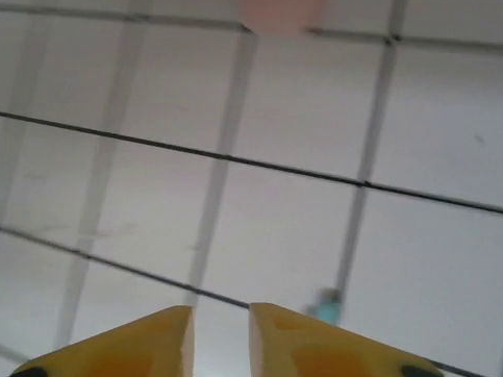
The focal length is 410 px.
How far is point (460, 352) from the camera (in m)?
0.246
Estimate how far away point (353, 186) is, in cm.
27.5
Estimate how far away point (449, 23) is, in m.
0.266
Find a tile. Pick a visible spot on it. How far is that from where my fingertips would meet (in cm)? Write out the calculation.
Where the fingertips would meet: at (222, 325), depth ≈ 9.3 cm
Tile: at (464, 127), depth ≈ 25.7 cm
Ahead = object depth - fingertip depth = 25.7 - 9.3 = 16.4 cm
Right of the fingertips ≈ 15.7 cm
Down from the fingertips ≈ -6.4 cm
Total distance = √(ahead² + right² + down²) = √(16.4² + 15.7² + (-6.4)²) = 23.6 cm
